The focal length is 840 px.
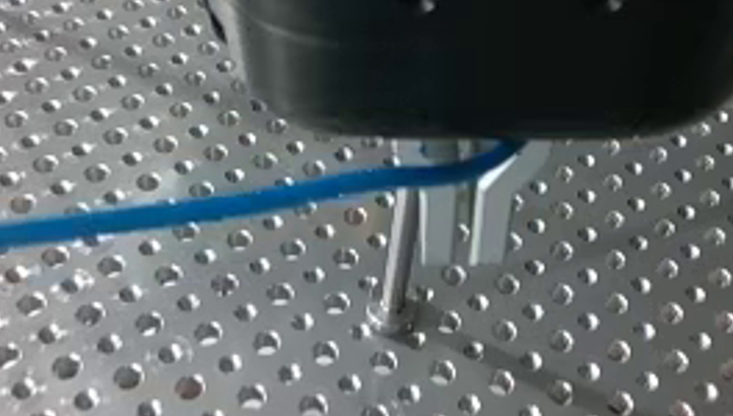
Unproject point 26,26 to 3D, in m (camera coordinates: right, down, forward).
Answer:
(-0.149, -0.080, 0.377)

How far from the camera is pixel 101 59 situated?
0.37 meters

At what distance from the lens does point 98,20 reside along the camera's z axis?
38.3cm

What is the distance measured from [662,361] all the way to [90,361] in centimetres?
19.3

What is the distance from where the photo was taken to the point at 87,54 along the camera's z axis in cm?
36.9

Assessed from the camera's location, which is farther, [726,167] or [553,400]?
[726,167]

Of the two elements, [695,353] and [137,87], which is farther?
[137,87]

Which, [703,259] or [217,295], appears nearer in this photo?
[217,295]

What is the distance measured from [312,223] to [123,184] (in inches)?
2.90

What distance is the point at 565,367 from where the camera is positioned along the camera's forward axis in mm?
288

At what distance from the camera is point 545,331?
29.7 cm

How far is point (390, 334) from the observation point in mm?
292

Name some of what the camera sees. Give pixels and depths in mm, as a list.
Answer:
- post (401, 259): 268 mm

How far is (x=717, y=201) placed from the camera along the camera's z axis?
341mm

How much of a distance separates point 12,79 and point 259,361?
16.9 centimetres

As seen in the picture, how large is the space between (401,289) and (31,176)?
5.91 inches

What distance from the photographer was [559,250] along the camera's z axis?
323 millimetres

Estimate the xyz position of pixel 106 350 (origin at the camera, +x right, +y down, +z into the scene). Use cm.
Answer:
(-8.6, 4.7, 28.5)
